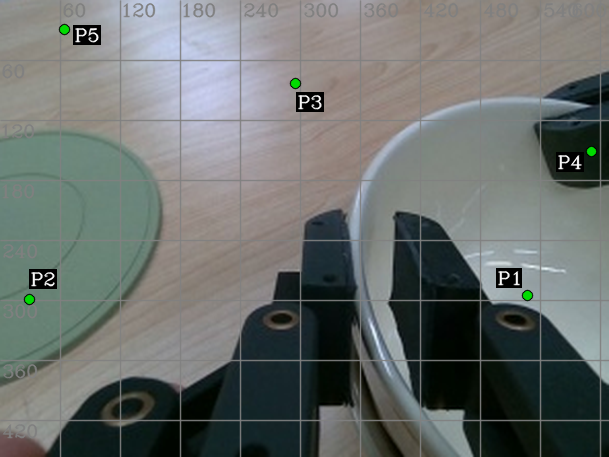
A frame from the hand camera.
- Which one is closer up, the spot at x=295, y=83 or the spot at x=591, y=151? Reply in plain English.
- Comparing the spot at x=295, y=83 with the spot at x=591, y=151, the nearer to the camera is the spot at x=591, y=151.
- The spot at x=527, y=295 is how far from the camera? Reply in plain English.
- The camera sees the spot at x=527, y=295 at a depth of 16 centimetres.
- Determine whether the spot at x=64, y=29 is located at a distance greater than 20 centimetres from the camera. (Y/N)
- Y.
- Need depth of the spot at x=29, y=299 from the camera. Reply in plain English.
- Relative to the camera, the spot at x=29, y=299 sits at a depth of 22 centimetres.
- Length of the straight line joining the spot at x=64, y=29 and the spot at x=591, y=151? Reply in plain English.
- The spot at x=591, y=151 lies at a distance from the spot at x=64, y=29 of about 39 centimetres.
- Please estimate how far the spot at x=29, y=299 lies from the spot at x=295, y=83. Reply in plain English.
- A string stretched from the spot at x=29, y=299 to the spot at x=295, y=83 would measure 21 centimetres.
